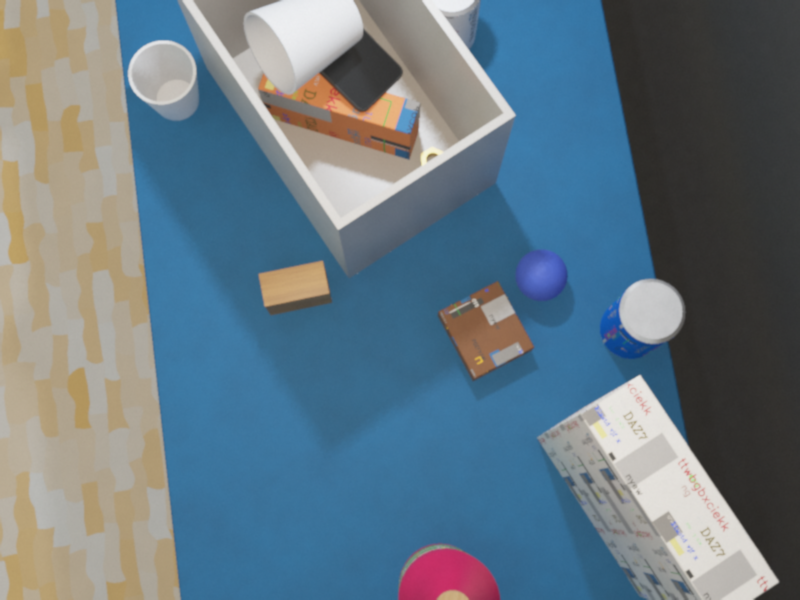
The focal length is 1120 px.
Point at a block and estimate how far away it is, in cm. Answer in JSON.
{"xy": [295, 288], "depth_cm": 119.3}
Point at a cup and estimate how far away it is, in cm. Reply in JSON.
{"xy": [301, 37], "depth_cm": 109.4}
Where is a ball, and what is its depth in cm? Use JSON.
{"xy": [541, 275], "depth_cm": 119.4}
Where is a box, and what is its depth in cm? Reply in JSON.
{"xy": [654, 501], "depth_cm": 91.1}
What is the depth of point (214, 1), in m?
1.155
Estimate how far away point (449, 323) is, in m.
1.213
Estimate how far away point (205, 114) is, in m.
1.287
